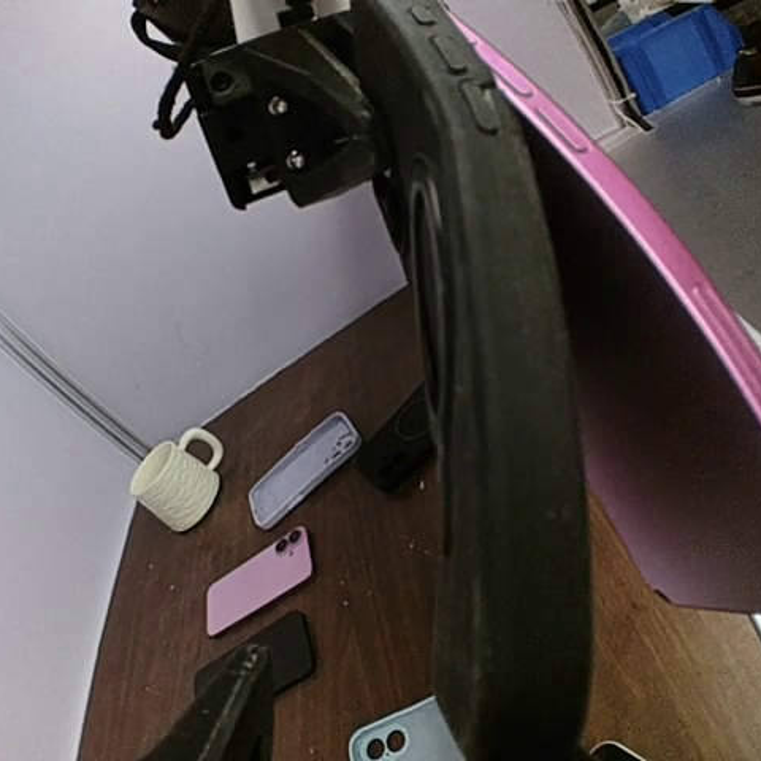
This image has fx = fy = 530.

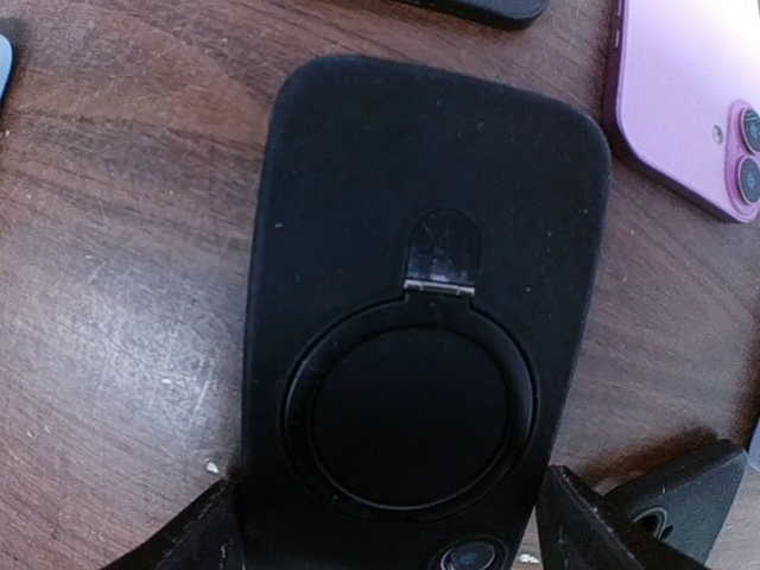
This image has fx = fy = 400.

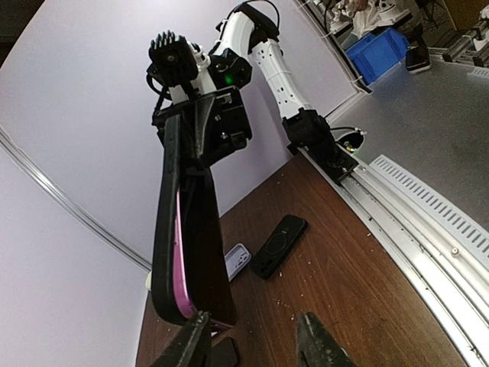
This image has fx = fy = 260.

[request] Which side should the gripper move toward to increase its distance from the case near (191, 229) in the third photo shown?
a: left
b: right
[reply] b
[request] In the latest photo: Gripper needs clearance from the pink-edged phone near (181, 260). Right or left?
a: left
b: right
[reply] b
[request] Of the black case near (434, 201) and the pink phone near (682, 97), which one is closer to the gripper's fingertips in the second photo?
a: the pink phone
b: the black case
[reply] b
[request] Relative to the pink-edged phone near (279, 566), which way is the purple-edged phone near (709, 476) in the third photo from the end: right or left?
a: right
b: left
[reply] a
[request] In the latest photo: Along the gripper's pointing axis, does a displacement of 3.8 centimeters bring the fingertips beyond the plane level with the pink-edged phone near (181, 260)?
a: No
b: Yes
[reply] b
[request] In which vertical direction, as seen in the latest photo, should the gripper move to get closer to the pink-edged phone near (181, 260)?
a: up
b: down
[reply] a
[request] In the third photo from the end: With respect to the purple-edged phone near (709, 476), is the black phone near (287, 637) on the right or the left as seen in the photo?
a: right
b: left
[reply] b
